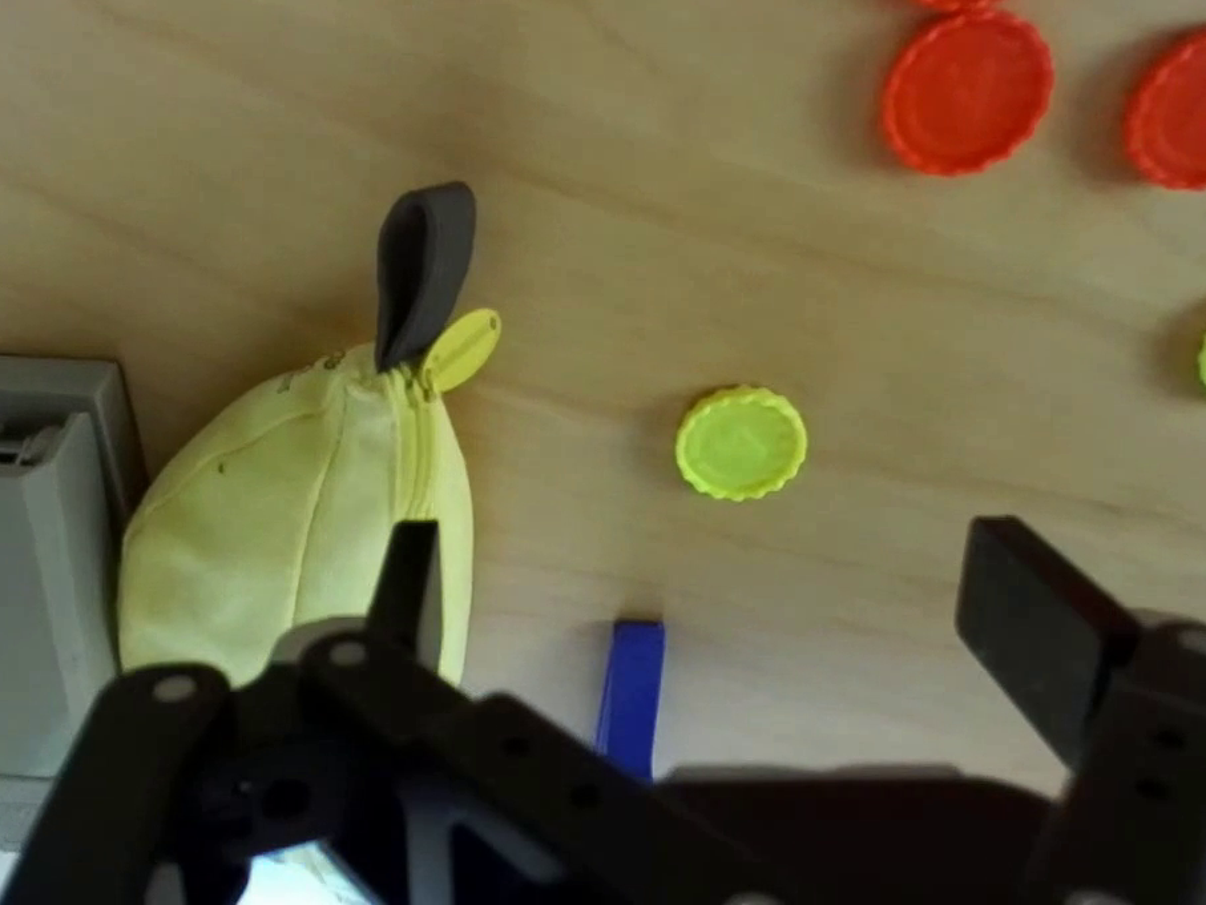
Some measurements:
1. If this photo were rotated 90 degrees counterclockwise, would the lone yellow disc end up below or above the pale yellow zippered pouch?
above
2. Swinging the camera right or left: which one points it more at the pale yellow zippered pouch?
left
